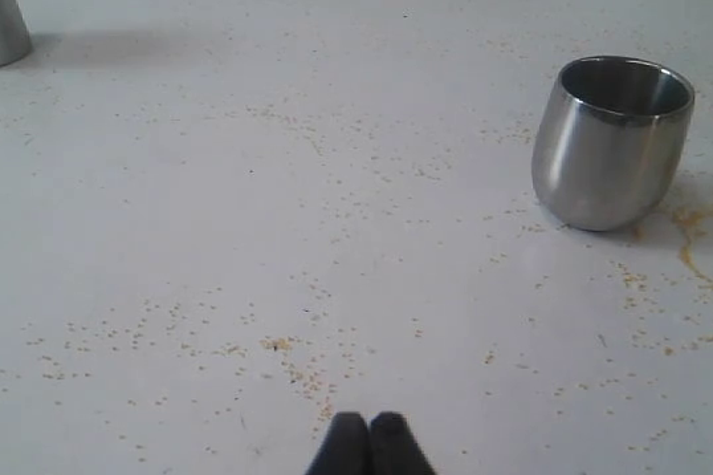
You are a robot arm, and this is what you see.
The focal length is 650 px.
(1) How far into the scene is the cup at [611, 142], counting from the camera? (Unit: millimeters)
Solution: The depth is 325 mm.
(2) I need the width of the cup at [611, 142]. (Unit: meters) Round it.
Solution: 0.07 m, roughly.
